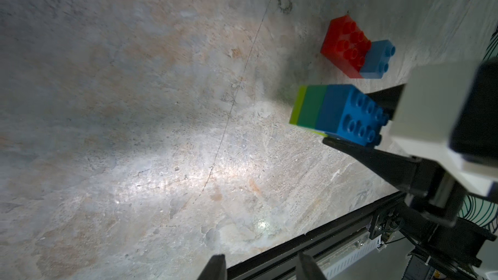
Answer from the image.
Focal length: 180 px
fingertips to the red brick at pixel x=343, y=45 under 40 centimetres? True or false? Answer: True
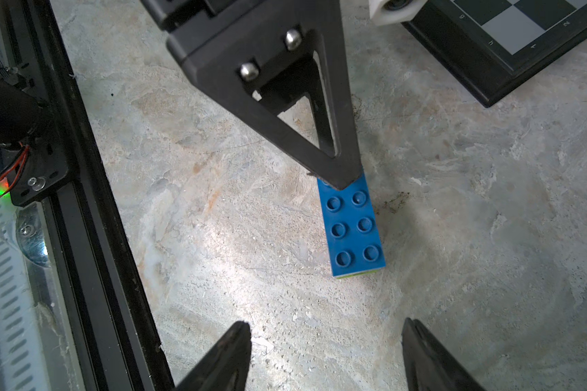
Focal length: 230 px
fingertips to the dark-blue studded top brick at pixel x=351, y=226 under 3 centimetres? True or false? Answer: False
